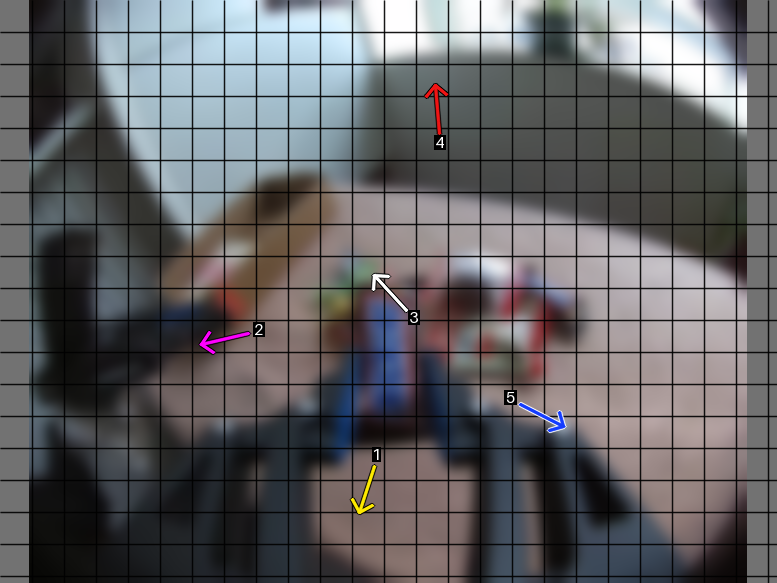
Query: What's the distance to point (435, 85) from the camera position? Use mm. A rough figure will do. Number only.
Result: 596
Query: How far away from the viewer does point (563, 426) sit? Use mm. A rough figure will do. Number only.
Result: 62
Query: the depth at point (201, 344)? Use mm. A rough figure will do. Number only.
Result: 281
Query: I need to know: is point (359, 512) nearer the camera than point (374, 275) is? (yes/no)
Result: Yes
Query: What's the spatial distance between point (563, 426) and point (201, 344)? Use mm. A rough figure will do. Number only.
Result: 362
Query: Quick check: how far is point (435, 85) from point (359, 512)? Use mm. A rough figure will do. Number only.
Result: 839
